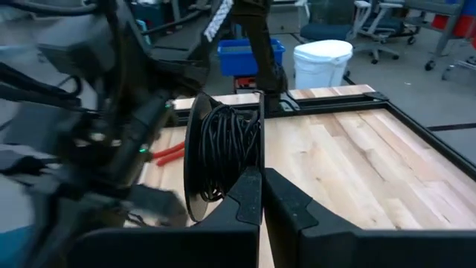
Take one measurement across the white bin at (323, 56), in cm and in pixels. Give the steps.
True span ≈ 39.0 cm
Edges: (295, 65), (347, 63)
Apparent span = √((347 − 295)² + (65 − 63)²) = 52 px
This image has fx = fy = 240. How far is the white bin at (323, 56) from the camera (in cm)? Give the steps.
Depth = focal length × true span ÷ apparent span = 240 × 39.0 ÷ 52 = 180.0 cm
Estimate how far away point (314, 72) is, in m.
1.795
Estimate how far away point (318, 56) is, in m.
1.724
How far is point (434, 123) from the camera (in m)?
2.047
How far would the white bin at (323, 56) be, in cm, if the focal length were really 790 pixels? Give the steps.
Depth = focal length × true span ÷ apparent span = 790 × 39.0 ÷ 52 = 592.5 cm
